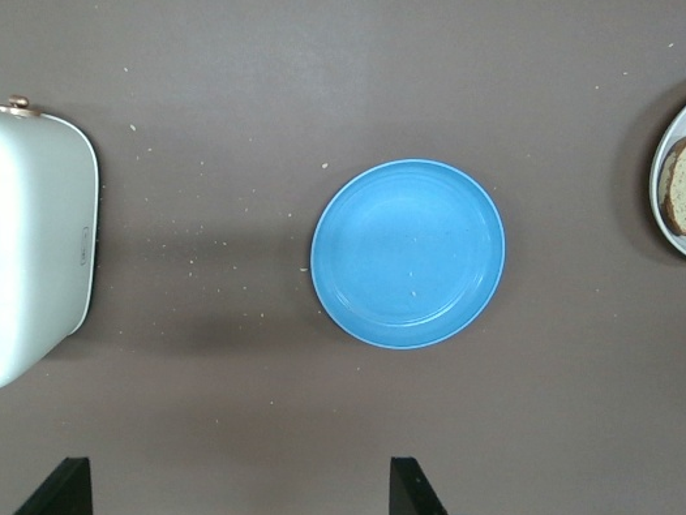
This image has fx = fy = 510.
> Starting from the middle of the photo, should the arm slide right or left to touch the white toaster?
left
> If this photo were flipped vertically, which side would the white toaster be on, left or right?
left
